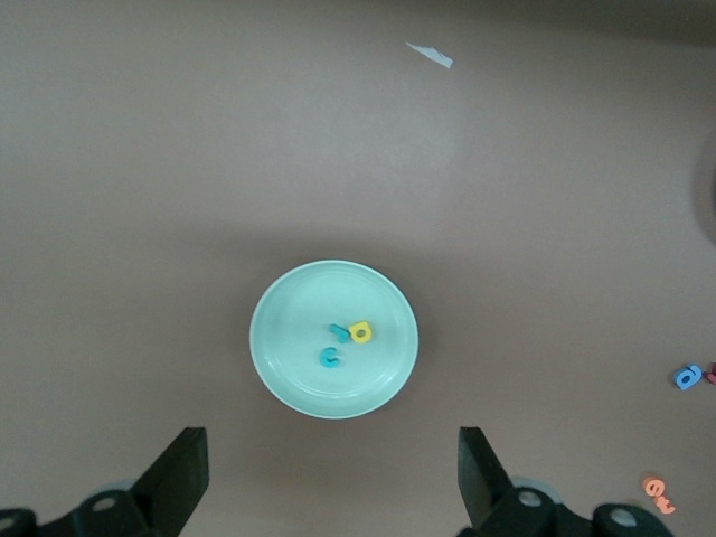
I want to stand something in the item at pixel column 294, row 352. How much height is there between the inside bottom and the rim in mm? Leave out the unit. 19
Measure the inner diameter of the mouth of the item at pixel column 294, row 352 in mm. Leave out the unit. 186
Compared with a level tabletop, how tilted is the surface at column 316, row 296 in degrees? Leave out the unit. 2
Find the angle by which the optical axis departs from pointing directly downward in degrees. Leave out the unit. 11
